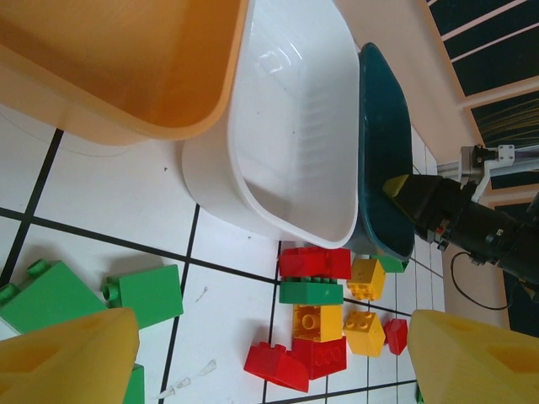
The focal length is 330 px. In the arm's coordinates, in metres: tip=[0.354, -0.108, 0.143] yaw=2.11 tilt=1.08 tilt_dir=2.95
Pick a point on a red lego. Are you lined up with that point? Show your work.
Red lego: pixel (275, 365)
Where the gripper would land, going straight down: (88, 309)
Offset right in the picture ≈ 0.133 m
Offset up in the picture ≈ -0.045 m
Picture right, in the arm's axes = (cos(yaw), sin(yaw)) = (cos(2.11), sin(2.11)) = (-0.513, 0.858)
Picture up, in the arm's axes = (-sin(yaw), cos(yaw)) = (-0.858, -0.513)
Move = offset right * picture right + offset up * picture up = 0.133 * (-0.513, 0.858) + (-0.045) * (-0.858, -0.513) = (-0.030, 0.137) m
New position = tip + move = (0.354, -0.108) + (-0.030, 0.137) = (0.324, 0.029) m
Distance to move = sqrt((-0.030)^2 + 0.137^2) = 0.140 m
Lined up (within 0.02 m)? 0.140 >= 0.02, so no
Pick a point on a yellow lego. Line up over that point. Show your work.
Yellow lego: pixel (315, 323)
Where the gripper would land, going straight down: (88, 309)
Offset right in the picture ≈ 0.196 m
Offset up in the picture ≈ -0.018 m
Picture right, in the arm's axes = (cos(yaw), sin(yaw)) = (cos(2.11), sin(2.11)) = (-0.513, 0.858)
Picture up, in the arm's axes = (-sin(yaw), cos(yaw)) = (-0.858, -0.513)
Move = offset right * picture right + offset up * picture up = 0.196 * (-0.513, 0.858) + (-0.018) * (-0.858, -0.513) = (-0.085, 0.177) m
New position = tip + move = (0.354, -0.108) + (-0.085, 0.177) = (0.269, 0.069) m
Distance to move = sqrt((-0.085)^2 + 0.177^2) = 0.196 m
Already lined up (within 0.02 m)? 0.196 >= 0.02, so no
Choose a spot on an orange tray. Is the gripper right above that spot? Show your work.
Orange tray: pixel (119, 71)
Where the gripper would land, going straight down: (88, 309)
Offset right in the picture ≈ 0.002 m
Offset up in the picture ≈ 0.143 m
Picture right, in the arm's axes = (cos(yaw), sin(yaw)) = (cos(2.11), sin(2.11)) = (-0.513, 0.858)
Picture up, in the arm's axes = (-sin(yaw), cos(yaw)) = (-0.858, -0.513)
Move = offset right * picture right + offset up * picture up = 0.002 * (-0.513, 0.858) + 0.143 * (-0.858, -0.513) = (-0.124, -0.072) m
New position = tip + move = (0.354, -0.108) + (-0.124, -0.072) = (0.230, -0.180) m
Distance to move = sqrt((-0.124)^2 + (-0.072)^2) = 0.143 m
Lined up (within 0.02 m)? 0.143 >= 0.02, so no
